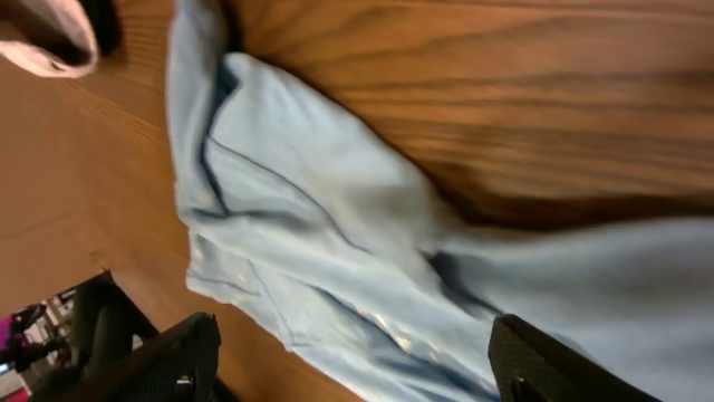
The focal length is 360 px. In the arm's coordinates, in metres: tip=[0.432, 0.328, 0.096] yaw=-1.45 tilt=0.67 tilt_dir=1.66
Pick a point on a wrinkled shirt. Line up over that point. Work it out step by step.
Wrinkled shirt: at (334, 233)
Going straight down, the gripper lands at: (490, 207)
Offset right in the image: about -0.078 m
Offset up in the image: about -0.032 m
Image right, in the arm's axes = (cos(yaw), sin(yaw)) = (cos(-1.45), sin(-1.45)) = (0.121, -0.993)
Image up, in the arm's axes = (-sin(yaw), cos(yaw)) = (0.993, 0.121)
Move = offset right * image right + offset up * image up = -0.078 * (0.121, -0.993) + (-0.032) * (0.993, 0.121) = (-0.041, 0.074) m
New position = tip + move = (0.432, 0.328) + (-0.041, 0.074) = (0.391, 0.402) m
Distance to move = sqrt((-0.041)^2 + 0.074^2) = 0.085 m
Lined up already (within 0.02 m)? 0.085 >= 0.02, so no
